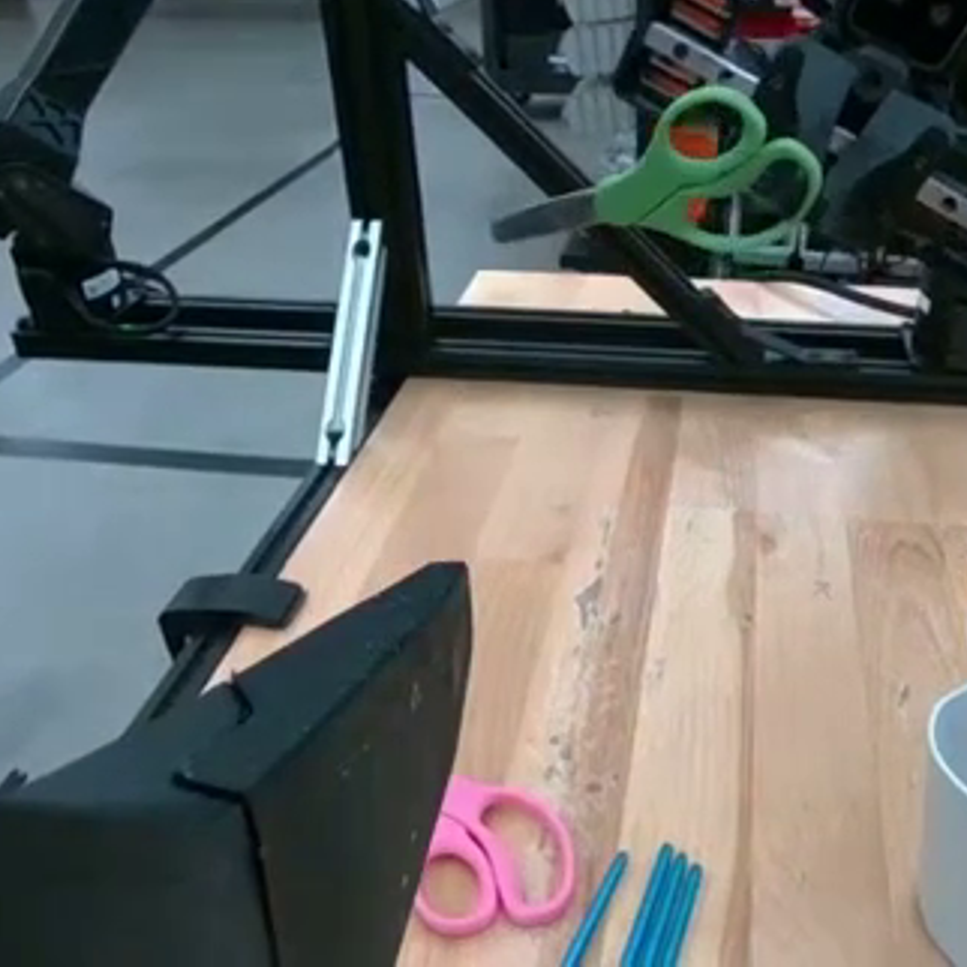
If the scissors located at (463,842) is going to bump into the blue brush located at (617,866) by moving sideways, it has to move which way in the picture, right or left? right
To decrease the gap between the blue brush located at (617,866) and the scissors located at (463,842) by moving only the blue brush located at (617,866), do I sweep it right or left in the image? left
